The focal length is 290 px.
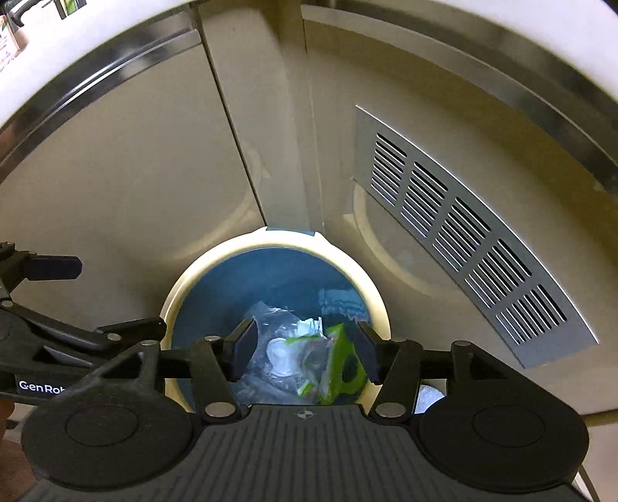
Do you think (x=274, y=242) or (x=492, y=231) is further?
(x=274, y=242)

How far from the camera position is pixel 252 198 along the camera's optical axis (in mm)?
362

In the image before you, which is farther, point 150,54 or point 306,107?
point 306,107

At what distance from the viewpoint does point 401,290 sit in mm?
310

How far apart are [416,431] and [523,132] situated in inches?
4.96

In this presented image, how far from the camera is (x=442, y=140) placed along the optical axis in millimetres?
146

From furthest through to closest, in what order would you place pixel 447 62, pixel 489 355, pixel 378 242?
pixel 378 242 > pixel 447 62 > pixel 489 355

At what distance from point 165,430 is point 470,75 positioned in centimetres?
16.8

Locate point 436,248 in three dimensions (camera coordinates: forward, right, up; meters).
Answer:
(0.209, 0.100, 0.008)

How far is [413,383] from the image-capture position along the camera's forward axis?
68 mm

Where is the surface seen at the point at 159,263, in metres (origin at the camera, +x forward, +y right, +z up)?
(0.339, -0.190, -0.007)

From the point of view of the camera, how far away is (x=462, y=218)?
0.541 ft

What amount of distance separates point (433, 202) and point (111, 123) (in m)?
0.26

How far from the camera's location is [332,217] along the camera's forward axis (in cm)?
37.2

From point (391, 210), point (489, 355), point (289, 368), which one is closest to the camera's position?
point (489, 355)

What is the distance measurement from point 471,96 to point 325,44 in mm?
122

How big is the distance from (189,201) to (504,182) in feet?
0.98

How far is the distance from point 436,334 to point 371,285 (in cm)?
9.4

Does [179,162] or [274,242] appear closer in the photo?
[179,162]

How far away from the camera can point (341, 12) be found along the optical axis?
0.14 meters

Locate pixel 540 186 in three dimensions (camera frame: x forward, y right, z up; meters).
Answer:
(0.101, 0.110, 0.034)

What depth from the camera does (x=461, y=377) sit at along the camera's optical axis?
0.07 m

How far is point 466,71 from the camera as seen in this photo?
0.328 feet
